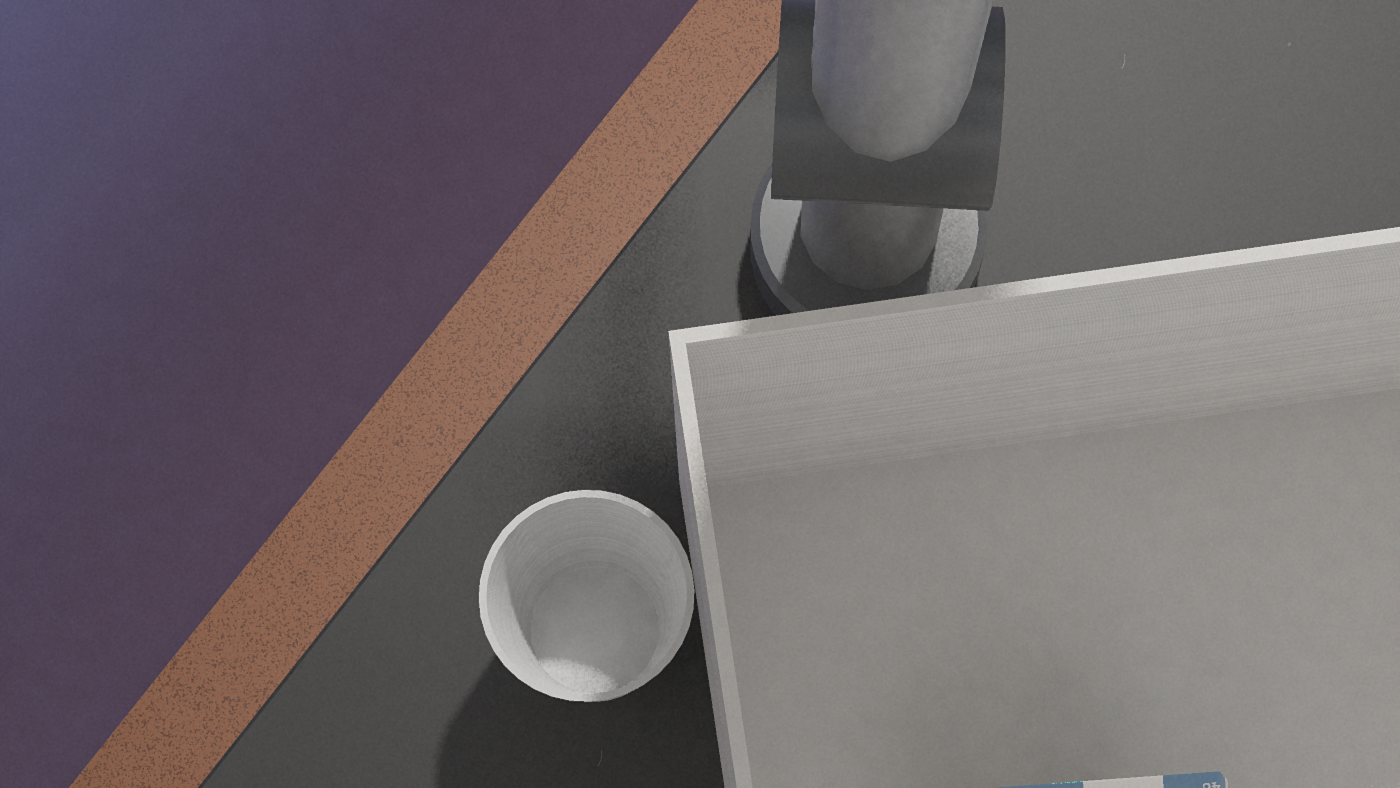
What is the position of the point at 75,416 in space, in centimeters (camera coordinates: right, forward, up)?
(-32.6, 147.4, -1.2)

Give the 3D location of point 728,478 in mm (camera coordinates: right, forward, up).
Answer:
(12, 1206, -36)

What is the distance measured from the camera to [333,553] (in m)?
1.91

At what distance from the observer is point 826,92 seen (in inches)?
40.05

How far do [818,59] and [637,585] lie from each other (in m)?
0.29

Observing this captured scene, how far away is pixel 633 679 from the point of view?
1.19 m

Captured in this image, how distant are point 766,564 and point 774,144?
227 mm

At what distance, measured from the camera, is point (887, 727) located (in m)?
1.19

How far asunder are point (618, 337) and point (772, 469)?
95mm

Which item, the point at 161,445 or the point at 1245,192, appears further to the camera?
the point at 161,445

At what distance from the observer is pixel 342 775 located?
3.899ft

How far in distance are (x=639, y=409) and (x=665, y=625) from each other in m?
0.10

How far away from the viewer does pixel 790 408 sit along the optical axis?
111.3 centimetres

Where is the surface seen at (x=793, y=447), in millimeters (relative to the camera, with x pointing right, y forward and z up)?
(39, 1172, -22)

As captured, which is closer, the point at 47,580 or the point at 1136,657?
the point at 1136,657

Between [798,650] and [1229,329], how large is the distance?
23.4 cm

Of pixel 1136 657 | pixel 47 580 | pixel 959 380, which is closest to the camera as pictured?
pixel 959 380

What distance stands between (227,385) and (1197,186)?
0.64 metres

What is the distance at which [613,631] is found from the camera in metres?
1.20

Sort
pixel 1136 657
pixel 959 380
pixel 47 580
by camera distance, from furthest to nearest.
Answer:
1. pixel 47 580
2. pixel 1136 657
3. pixel 959 380

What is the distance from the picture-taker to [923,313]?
3.335 feet

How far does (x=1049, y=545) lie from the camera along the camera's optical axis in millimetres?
1209
